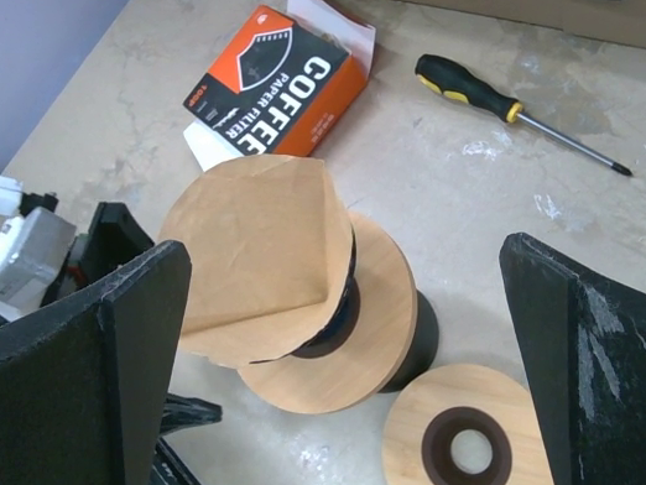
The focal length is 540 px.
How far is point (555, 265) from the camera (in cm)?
11.3
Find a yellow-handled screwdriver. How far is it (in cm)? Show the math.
Position in the image: (442, 74)
Endpoints: (417, 62), (626, 167)
Apparent size = √((626 - 417)² + (167 - 62)²) = 234 px
True size ≈ 19.2 cm
Depth = focal length × true size / apparent size = 540 × 19.2 / 234 = 44.3 cm
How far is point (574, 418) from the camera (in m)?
0.100
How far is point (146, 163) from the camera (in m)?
0.607
